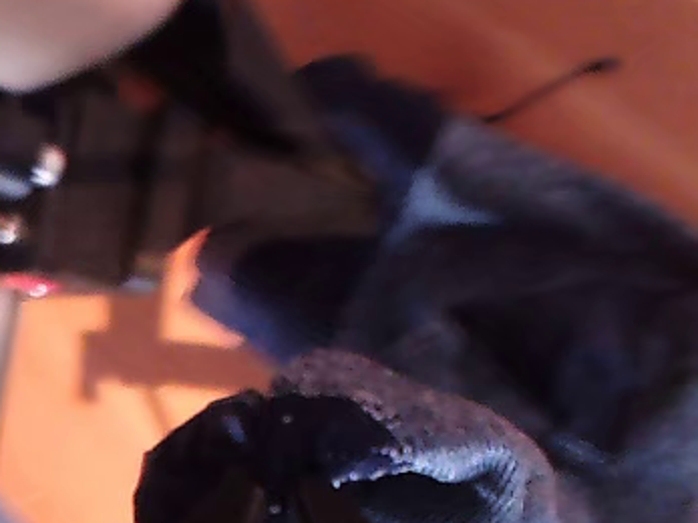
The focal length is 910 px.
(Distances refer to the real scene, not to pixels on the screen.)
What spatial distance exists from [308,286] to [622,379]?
0.07 m

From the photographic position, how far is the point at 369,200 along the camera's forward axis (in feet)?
0.66

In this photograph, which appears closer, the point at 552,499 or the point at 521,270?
the point at 552,499

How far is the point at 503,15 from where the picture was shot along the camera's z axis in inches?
8.18

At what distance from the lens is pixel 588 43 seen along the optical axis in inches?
7.98

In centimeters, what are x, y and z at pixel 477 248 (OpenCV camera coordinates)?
(2.7, -0.3, 20.0)

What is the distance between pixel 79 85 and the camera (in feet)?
0.44

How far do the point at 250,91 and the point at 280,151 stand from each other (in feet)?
0.06

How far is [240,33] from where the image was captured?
0.16 meters

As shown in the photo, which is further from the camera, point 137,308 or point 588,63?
point 137,308

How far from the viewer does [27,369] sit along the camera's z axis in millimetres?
252

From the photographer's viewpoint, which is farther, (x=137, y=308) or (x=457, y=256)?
(x=137, y=308)

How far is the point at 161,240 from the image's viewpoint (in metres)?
0.14

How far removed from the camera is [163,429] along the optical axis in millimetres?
239

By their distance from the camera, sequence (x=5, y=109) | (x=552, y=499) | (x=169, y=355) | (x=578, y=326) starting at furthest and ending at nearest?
1. (x=169, y=355)
2. (x=578, y=326)
3. (x=552, y=499)
4. (x=5, y=109)

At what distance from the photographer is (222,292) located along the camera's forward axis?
0.22 metres

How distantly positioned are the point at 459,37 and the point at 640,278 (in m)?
0.07

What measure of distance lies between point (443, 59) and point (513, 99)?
0.02 metres

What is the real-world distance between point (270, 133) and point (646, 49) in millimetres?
81

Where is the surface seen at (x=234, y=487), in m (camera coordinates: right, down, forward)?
(-0.015, 0.029, 0.115)

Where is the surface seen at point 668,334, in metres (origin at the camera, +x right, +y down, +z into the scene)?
(0.061, 0.014, 0.182)

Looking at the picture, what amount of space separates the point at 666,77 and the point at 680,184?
2.2cm

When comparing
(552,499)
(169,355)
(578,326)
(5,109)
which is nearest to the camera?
(5,109)
